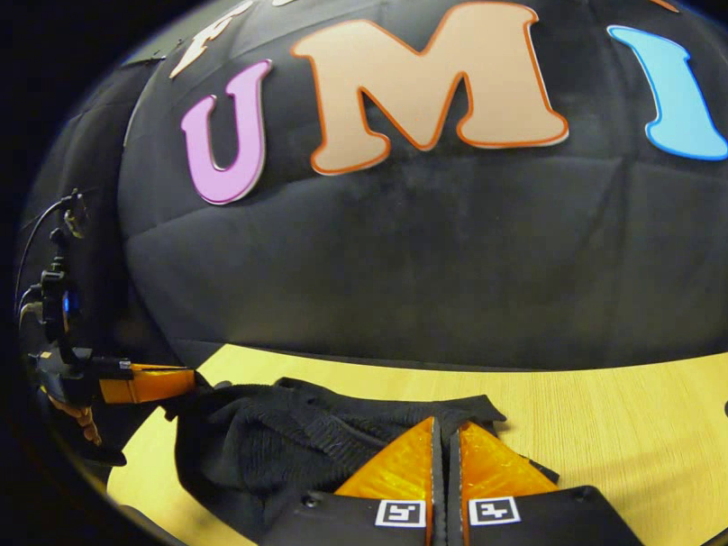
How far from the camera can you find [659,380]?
0.227 m

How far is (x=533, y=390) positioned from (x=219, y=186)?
657mm

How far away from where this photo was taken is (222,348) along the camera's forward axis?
2.154ft

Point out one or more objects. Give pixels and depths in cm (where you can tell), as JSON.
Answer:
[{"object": "table", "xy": [634, 431], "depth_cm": 18.0}, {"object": "black garment", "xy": [274, 440]}]

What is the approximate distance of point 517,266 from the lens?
0.366 meters

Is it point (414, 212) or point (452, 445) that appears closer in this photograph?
point (452, 445)

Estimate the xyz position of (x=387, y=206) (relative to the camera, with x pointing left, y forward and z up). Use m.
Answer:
(-0.030, 0.412, 0.106)

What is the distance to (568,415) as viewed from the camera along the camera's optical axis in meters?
0.249

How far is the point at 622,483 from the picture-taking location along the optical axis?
128 mm

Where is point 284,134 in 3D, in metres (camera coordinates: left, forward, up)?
(0.144, 0.428, 0.256)

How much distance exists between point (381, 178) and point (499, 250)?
0.651ft

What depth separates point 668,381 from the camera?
21.6 centimetres

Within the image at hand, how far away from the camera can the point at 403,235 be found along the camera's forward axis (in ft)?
1.370

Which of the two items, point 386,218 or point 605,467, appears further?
point 386,218

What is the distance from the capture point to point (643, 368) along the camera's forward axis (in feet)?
0.854

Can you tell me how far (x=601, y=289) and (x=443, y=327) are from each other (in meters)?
0.251

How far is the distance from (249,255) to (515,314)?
479 millimetres

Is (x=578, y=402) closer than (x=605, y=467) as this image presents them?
No
